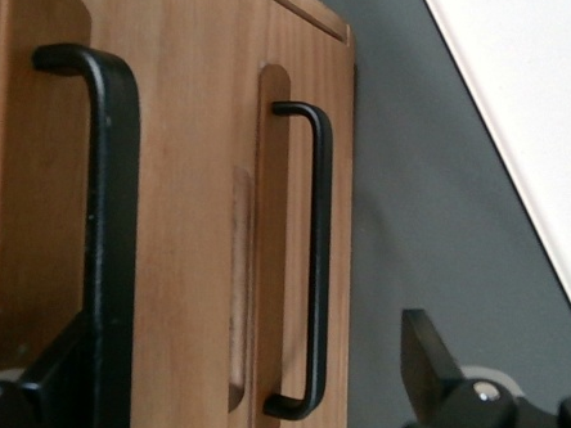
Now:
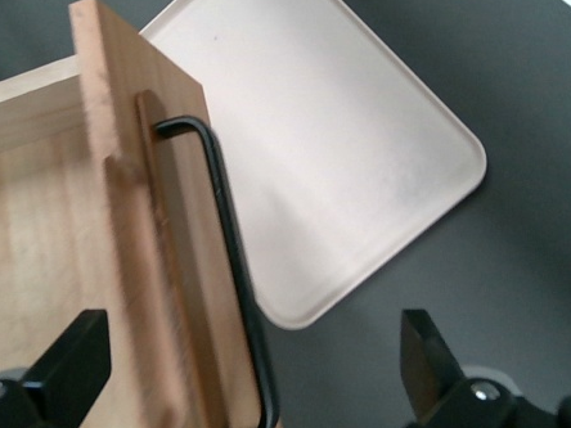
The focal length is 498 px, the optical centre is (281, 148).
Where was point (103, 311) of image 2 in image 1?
on the gripper
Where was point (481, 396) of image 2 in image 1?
on the gripper
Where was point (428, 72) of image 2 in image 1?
out of view
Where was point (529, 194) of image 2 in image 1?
out of view
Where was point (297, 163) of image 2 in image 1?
out of view
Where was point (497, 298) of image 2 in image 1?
out of view
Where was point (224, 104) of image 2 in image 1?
out of view
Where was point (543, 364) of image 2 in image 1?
out of view
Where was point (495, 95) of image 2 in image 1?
out of view
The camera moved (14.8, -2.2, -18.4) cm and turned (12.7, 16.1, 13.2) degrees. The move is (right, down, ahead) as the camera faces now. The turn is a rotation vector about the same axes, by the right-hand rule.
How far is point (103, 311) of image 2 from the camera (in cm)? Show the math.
Same point in image 1: it moves with the camera, so can't triangulate
Depth: about 14.0 cm
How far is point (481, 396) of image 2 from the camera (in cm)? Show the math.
Same point in image 1: it moves with the camera, so can't triangulate
Depth: about 9.3 cm
